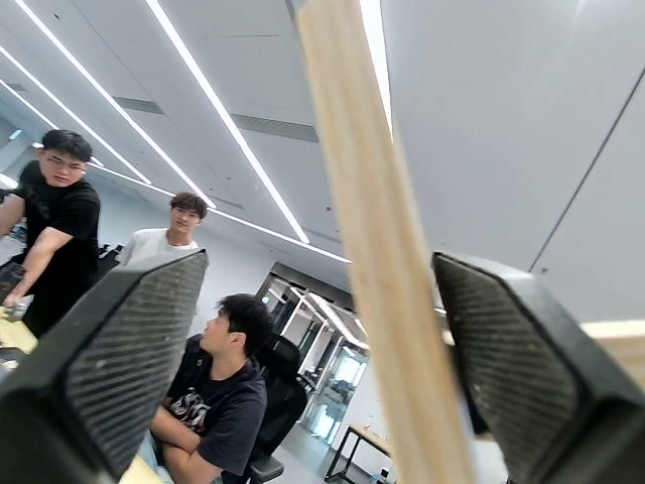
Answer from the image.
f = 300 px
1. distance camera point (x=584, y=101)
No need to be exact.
That's 1531 mm.
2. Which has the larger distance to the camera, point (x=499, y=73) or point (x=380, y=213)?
Point (x=499, y=73) is farther.
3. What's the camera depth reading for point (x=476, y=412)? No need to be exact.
About 81 mm.
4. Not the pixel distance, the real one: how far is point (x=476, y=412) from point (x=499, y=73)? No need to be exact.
2041 mm or so.
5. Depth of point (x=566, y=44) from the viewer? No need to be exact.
Approximately 1378 mm.
